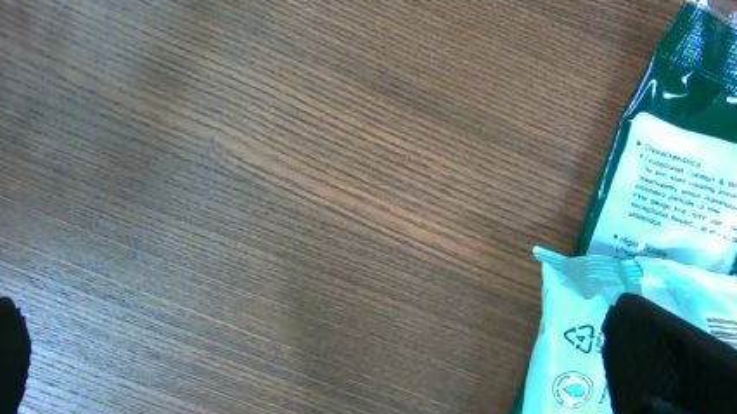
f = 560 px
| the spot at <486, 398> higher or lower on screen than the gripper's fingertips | Lower |
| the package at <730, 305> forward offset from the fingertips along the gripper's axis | 7.0 cm |
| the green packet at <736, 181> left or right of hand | Right |
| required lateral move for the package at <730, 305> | Right |
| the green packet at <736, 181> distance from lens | 19.9 cm |
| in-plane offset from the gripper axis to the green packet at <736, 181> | 15.0 cm to the right / 3.1 cm down |
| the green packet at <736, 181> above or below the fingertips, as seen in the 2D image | Above |
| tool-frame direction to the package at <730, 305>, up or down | Down |
